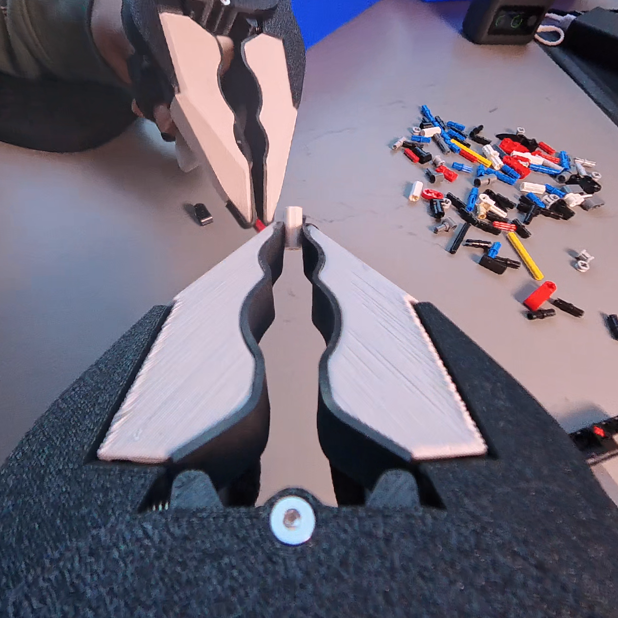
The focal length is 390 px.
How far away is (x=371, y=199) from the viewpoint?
11.24 inches

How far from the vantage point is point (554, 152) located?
335 millimetres

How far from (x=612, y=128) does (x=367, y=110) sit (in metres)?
0.236

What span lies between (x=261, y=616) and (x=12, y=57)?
14.77 inches

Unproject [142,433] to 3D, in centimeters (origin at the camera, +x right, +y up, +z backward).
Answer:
(-2.9, -2.0, -6.8)

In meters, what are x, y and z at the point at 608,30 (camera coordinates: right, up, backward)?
(0.336, 0.317, -0.421)

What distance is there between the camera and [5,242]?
235 millimetres

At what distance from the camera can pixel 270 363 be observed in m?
0.215

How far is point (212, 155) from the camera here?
168 mm

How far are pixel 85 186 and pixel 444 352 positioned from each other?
0.905ft

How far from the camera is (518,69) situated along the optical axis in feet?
1.339

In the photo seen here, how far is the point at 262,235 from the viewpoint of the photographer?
12.2cm

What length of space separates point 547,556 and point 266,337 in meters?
0.176

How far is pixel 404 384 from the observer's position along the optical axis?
3.09 inches

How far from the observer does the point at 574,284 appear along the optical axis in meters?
0.265

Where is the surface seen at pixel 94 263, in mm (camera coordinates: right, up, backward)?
(-132, 30, -234)
